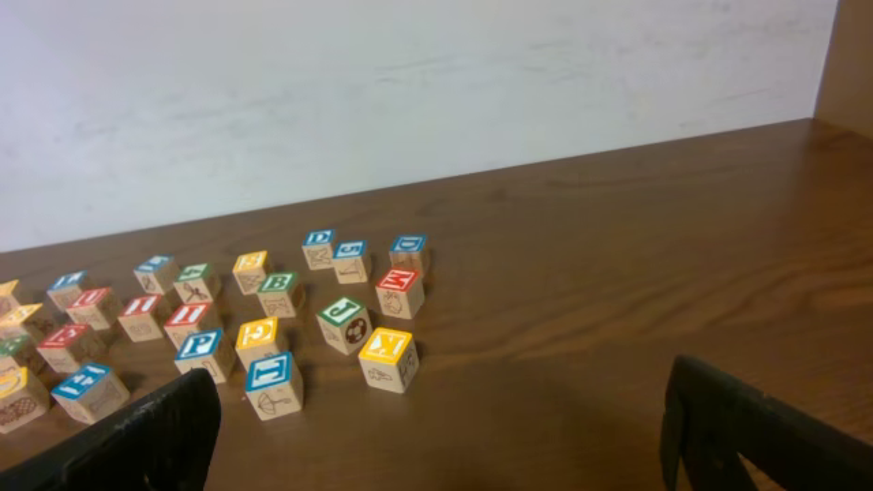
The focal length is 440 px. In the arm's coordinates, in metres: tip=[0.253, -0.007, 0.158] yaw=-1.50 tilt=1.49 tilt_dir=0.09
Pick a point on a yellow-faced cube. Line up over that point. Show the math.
Yellow-faced cube: pixel (25, 401)
Spot straight below the gripper: below the image
Error right in the image ≈ -0.337 m
Error up in the image ≈ 0.163 m
Image right, in the arm's axes = (cos(yaw), sin(yaw)) = (cos(-1.50), sin(-1.50)) = (0.071, -0.997)
Image up, in the arm's axes = (-sin(yaw), cos(yaw)) = (0.997, 0.071)
Move = error right × image right + error up × image up = -0.337 × (0.071, -0.997) + 0.163 × (0.997, 0.071) = (0.139, 0.348) m
Target = tip + move = (0.253, -0.007) + (0.139, 0.348) = (0.392, 0.341) m
Distance to move = √(0.139² + 0.348²) = 0.375 m
Lined up before the move (within 0.02 m)? 0.375 ≥ 0.02, so no
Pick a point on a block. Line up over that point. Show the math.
Block: pixel (389, 355)
Spot straight below the gripper: below the image
Error right in the image ≈ -0.052 m
Error up in the image ≈ 0.159 m
Image right, in the arm's axes = (cos(yaw), sin(yaw)) = (cos(-1.50), sin(-1.50)) = (0.071, -0.997)
Image up, in the arm's axes = (-sin(yaw), cos(yaw)) = (0.997, 0.071)
Move = error right × image right + error up × image up = -0.052 × (0.071, -0.997) + 0.159 × (0.997, 0.071) = (0.155, 0.063) m
Target = tip + move = (0.253, -0.007) + (0.155, 0.063) = (0.408, 0.056) m
Distance to move = √(0.155² + 0.063²) = 0.167 m
Lined up before the move (within 0.02 m)? 0.167 ≥ 0.02, so no
